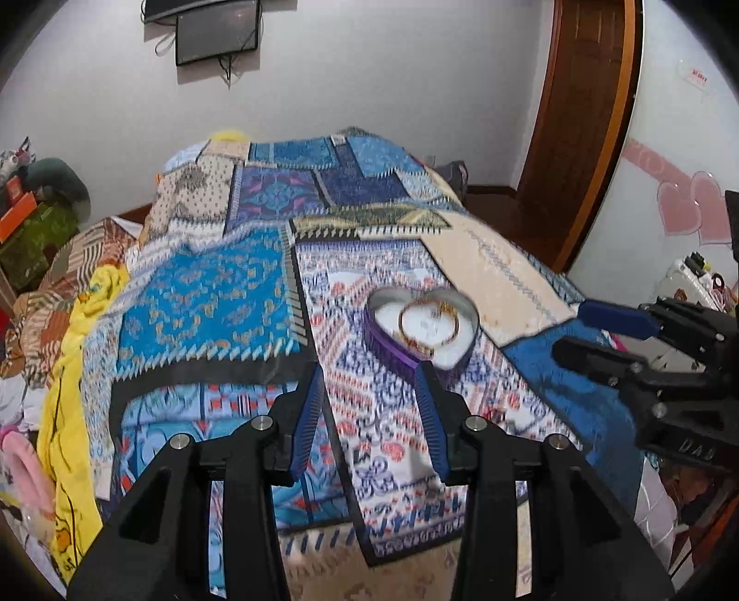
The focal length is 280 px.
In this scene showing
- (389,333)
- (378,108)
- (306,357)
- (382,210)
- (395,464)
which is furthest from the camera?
(378,108)

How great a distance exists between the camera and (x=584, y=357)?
10.6cm

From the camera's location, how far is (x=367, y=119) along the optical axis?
1.331 m

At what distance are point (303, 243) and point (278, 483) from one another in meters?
0.297

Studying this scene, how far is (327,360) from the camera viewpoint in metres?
0.234

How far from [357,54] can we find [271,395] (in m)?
1.543

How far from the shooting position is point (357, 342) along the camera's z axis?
24.0 centimetres

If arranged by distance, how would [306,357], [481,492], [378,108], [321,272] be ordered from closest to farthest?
[481,492]
[306,357]
[321,272]
[378,108]

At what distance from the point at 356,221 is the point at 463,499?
35.7cm

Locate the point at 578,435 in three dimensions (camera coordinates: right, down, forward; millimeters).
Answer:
(160, 106, 155)

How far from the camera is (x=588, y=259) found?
982 mm

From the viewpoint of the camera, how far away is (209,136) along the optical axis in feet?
3.529

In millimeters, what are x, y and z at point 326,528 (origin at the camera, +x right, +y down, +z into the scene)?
(-28, 146, 134)

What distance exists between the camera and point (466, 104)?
141.1cm

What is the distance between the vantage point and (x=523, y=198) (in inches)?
74.42

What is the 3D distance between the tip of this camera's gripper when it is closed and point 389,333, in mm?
80

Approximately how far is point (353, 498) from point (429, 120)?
179.4 centimetres

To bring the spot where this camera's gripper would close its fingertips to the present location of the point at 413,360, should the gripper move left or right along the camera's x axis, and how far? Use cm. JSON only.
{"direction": "right", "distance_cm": 3.1}

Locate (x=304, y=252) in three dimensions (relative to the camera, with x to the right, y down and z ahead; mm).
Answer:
(-75, -51, 316)

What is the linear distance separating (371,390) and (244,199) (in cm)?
50.3

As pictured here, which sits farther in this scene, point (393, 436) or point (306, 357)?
point (306, 357)

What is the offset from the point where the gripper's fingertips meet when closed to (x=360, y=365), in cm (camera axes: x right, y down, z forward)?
(-0.7, 2.0, 9.3)

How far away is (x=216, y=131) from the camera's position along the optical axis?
1073 mm

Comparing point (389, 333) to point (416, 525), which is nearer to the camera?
point (416, 525)

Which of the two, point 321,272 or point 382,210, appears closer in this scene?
point 321,272

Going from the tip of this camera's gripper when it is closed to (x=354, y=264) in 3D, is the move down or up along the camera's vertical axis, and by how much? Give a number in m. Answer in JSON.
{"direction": "up", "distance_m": 0.073}

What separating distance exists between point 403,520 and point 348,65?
1610 mm
